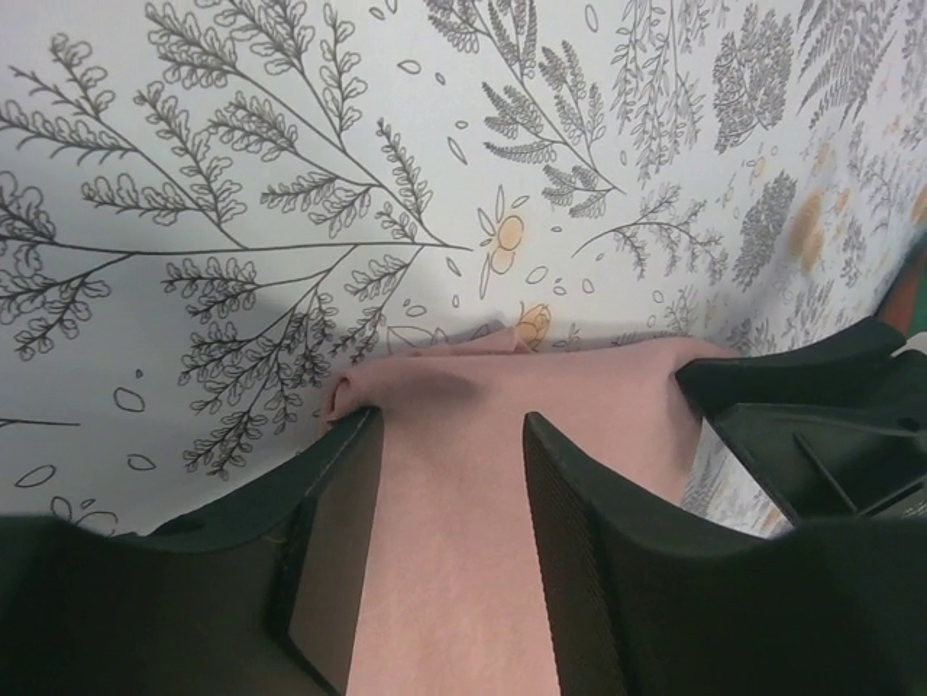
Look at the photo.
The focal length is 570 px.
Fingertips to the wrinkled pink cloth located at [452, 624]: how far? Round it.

~8 centimeters

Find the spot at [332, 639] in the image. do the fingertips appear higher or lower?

higher

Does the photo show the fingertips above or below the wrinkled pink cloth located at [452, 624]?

above

